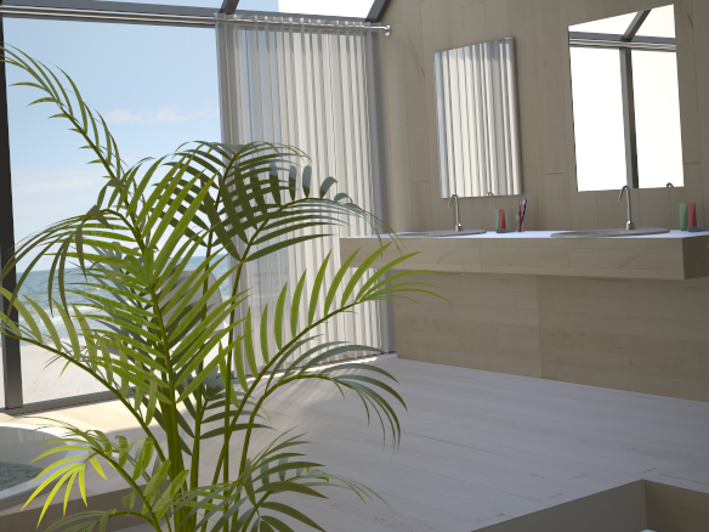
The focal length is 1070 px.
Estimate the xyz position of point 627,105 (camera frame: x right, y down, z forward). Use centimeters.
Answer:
(135, -80, 535)

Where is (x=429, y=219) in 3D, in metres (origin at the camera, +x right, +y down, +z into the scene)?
(0.46, -0.29, 6.60)

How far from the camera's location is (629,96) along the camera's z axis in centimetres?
533

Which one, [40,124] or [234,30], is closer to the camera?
[234,30]

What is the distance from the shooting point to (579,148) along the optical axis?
18.4 feet

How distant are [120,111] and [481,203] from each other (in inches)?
427

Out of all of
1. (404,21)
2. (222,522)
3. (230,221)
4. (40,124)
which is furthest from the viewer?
(40,124)

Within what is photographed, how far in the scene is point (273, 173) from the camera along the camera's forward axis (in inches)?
84.0

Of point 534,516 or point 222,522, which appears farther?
point 534,516

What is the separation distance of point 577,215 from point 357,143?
1578 mm

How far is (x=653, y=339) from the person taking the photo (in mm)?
5194

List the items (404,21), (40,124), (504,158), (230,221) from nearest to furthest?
(230,221)
(504,158)
(404,21)
(40,124)

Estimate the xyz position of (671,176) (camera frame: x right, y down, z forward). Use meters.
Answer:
(1.52, -0.43, 5.18)

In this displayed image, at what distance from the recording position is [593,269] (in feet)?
16.2

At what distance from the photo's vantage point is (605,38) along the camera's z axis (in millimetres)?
5416

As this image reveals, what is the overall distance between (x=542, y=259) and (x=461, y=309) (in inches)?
44.7

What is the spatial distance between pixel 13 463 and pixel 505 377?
268 cm

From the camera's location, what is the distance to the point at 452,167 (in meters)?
6.36

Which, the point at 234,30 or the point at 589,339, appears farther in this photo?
the point at 234,30

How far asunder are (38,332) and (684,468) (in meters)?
2.75

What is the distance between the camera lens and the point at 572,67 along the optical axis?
5.60m

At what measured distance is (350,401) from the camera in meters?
5.42

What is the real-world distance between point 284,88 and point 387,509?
331 centimetres
